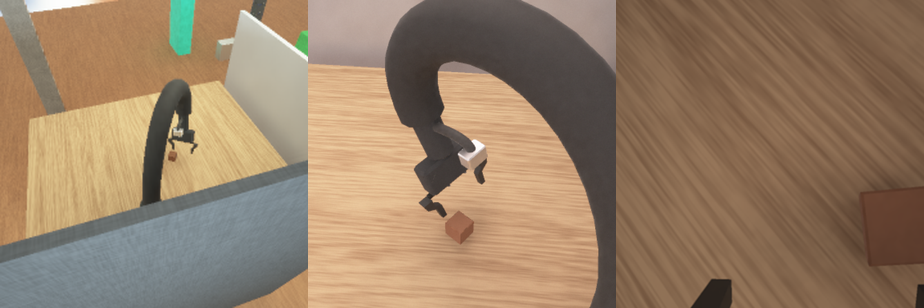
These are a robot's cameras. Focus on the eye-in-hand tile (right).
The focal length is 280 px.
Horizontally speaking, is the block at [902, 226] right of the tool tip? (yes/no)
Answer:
Yes
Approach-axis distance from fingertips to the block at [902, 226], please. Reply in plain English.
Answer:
The forward distance from the fingertips along the gripper's pointing direction to the block at [902, 226] is 8 millimetres.
